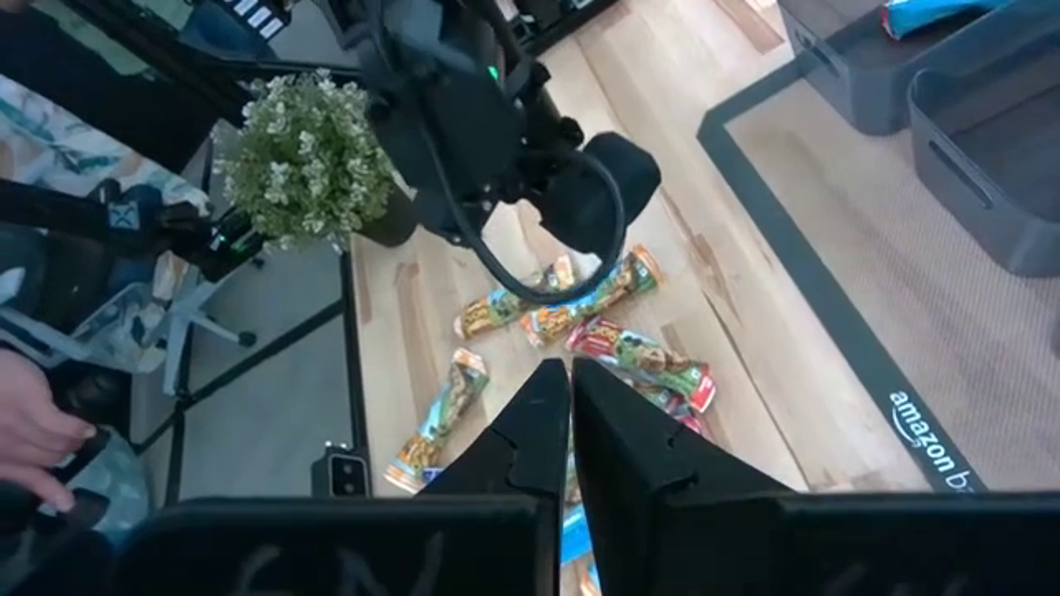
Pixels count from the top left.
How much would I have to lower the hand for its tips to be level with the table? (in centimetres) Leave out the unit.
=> 31.7
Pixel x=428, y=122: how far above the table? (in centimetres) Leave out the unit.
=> 28.3
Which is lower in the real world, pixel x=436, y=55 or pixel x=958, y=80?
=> pixel x=958, y=80
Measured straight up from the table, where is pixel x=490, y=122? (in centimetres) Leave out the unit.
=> 27.1
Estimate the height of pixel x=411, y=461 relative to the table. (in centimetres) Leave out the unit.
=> 2.6
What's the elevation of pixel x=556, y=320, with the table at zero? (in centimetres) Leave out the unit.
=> 2.5
